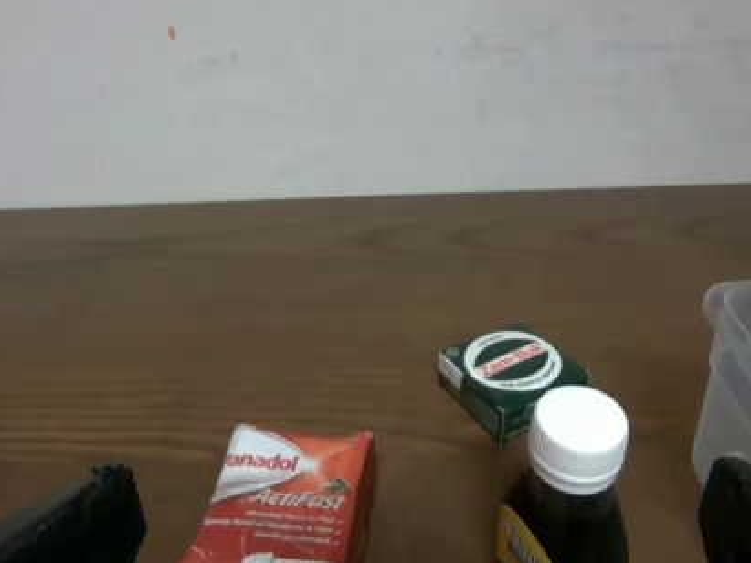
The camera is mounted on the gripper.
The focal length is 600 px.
i need the depth for the bottle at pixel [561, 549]
Use m.
Answer: 0.197m.
Tell me the gap between the fingertips and the white cap. Use m.
Answer: 0.102m.
in my own camera frame should I move up or down so I'm pointing straight at the bottle
Answer: Down.
left or right of the gripper, the bottle?
Answer: Right.
How far to go forward till I'm level with the small green box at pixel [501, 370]? Use m.
Answer: 0.213m.
How far must I translate sideways so my jaws align with the small green box? Use m.
Answer: 0.055m right.
